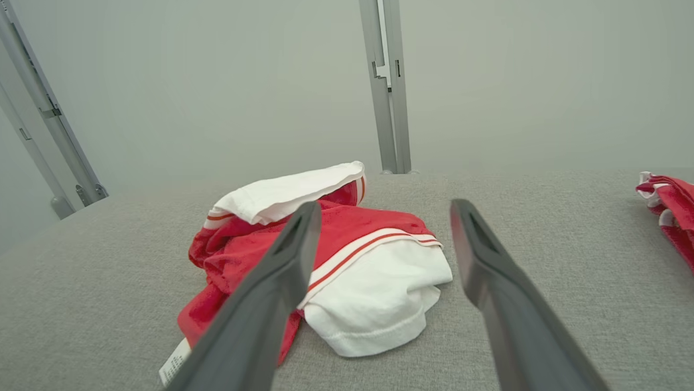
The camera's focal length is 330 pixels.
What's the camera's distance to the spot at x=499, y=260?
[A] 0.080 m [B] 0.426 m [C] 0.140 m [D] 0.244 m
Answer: [A] 0.080 m
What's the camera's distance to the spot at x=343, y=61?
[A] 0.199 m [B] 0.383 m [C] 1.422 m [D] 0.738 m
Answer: [D] 0.738 m
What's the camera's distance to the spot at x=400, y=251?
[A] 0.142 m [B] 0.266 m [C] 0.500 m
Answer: [B] 0.266 m
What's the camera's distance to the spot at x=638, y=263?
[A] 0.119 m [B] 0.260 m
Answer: [B] 0.260 m
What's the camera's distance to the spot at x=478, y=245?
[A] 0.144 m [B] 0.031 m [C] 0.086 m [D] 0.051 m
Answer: [C] 0.086 m
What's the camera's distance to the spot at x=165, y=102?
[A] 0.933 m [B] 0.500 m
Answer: [A] 0.933 m
